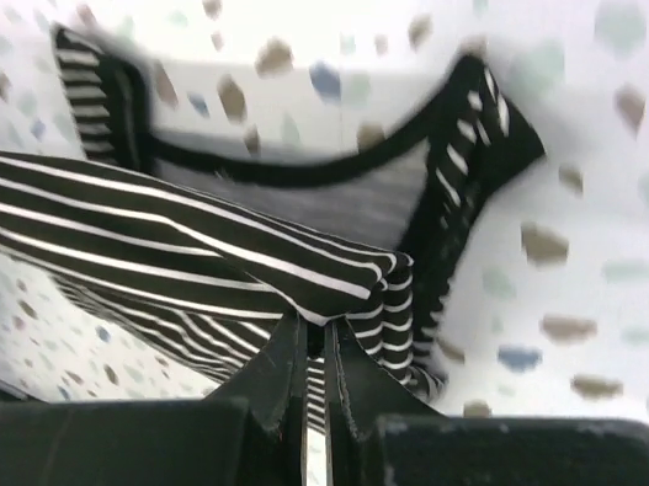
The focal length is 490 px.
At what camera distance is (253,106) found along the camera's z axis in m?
0.220

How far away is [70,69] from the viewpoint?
0.780 feet

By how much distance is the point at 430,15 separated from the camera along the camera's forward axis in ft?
0.561

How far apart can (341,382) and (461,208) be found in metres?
0.117

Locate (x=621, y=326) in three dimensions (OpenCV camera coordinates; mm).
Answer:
(116, 33, 187)

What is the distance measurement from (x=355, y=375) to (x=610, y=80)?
0.436ft

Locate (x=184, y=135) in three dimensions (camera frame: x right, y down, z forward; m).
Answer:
(-0.071, -0.054, 0.247)

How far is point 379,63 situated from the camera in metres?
0.186

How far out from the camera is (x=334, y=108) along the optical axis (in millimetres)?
203

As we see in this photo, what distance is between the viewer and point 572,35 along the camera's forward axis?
0.155 metres

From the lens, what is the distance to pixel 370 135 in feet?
0.659

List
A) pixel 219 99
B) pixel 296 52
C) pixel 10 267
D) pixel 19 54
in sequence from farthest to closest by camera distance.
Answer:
pixel 10 267 → pixel 19 54 → pixel 219 99 → pixel 296 52

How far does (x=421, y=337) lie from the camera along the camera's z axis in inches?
8.63

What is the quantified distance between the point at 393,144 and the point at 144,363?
270 mm

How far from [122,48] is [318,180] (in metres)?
0.121

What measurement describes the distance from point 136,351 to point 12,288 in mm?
141

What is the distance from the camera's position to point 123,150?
253 millimetres

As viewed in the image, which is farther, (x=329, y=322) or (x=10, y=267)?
(x=10, y=267)

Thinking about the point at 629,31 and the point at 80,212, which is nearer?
the point at 629,31

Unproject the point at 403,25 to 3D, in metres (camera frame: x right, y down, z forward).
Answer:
(0.028, -0.079, 0.177)

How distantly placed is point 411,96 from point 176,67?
11.5cm

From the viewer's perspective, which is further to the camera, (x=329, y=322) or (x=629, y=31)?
(x=629, y=31)

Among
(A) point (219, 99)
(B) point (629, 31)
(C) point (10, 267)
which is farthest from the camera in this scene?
(C) point (10, 267)
